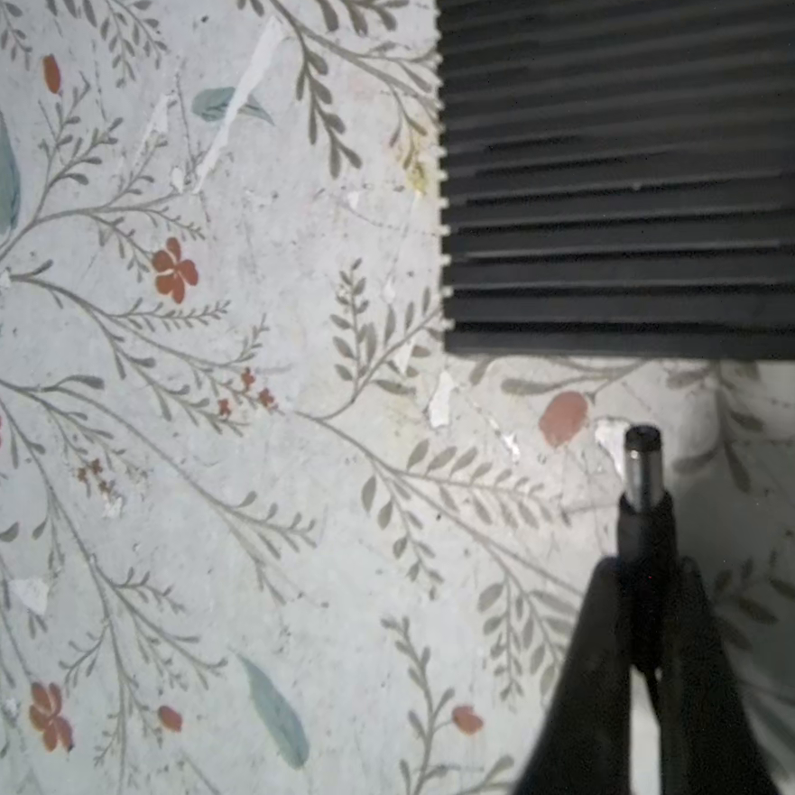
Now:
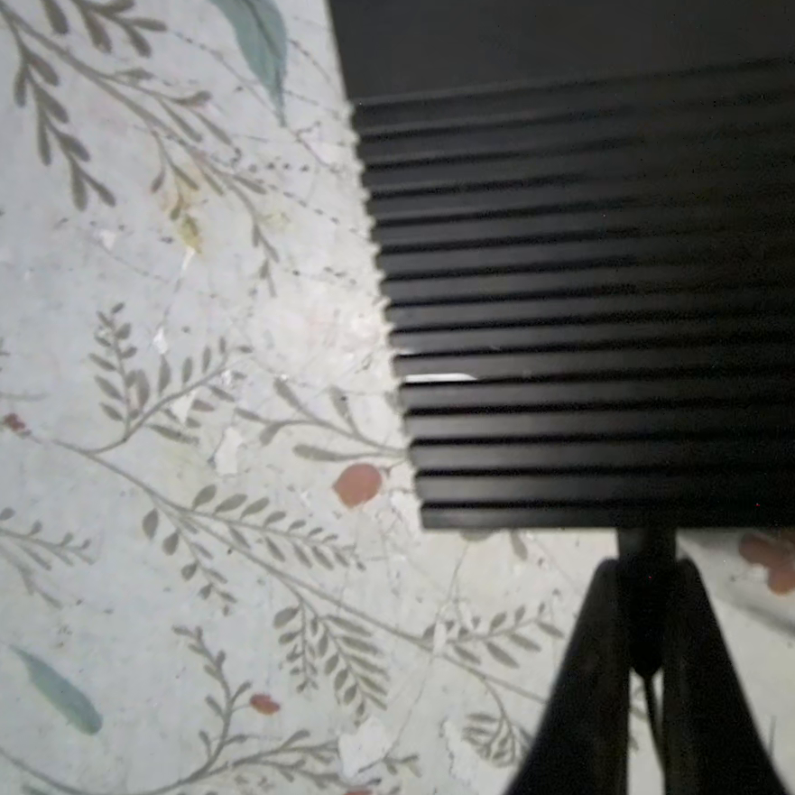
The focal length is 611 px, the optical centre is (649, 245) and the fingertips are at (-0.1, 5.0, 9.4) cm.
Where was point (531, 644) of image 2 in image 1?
[763, 613]
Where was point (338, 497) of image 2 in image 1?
[544, 436]
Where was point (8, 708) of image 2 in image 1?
[228, 735]
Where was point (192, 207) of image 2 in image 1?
[421, 153]
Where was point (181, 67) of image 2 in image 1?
[418, 30]
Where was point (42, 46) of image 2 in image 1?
[319, 45]
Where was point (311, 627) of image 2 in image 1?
[516, 608]
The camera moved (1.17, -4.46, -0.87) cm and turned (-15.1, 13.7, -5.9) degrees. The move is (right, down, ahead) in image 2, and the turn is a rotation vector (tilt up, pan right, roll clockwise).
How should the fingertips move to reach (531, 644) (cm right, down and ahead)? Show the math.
Same point in image 1: (763, 613)
Lens distortion: small
With the camera's turn undone = (763, 613) rotated by (15.1, -13.7, 5.9) degrees = (585, 419)
Shift in y = 419 - 644 = -225 px
Pixels from centre = 419 - 245 = 174 px
Depth = (focal length · move down - pixels from centre · move ahead) / shift = (611 · (-4.46) - 174 · (-0.87)) / (-225) = (-2725.06 - (-151.38)) / (-225) = -2573.68 / (-225) = 11.4 cm
Right of the camera ≈ -2.2 cm
Down from the camera ≈ 7.0 cm
Offset = (right, down, depth) - fingertips = (-2.2, 7.0, 11.4) - (-0.1, 5.0, 9.4) = (-2.1, 2.0, 2.0) cm
Between the fingers? no
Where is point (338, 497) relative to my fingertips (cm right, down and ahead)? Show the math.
Same point in image 1: (544, 436)
Lens distortion: small
With the camera's turn undone = (544, 436) rotated by (15.1, -13.7, 5.9) degrees = (380, 257)
Shift in y = 257 - 497 = -240 px
Pixels from centre = 257 - 245 = 12 px
Depth = (focal length · move down - pixels from centre · move ahead) / shift = (611 · (-4.46) - 12 · (-0.87)) / (-240) = (-2725.06 - (-10.44)) / (-240) = -2714.62 / (-240) = 11.3 cm
Right of the camera ≈ -5.7 cm
Down from the camera ≈ 4.4 cm
Offset = (right, down, depth) - fingertips = (-5.7, 4.4, 11.3) - (-0.1, 5.0, 9.4) = (-5.6, -0.6, 1.9) cm
Between the fingers? no
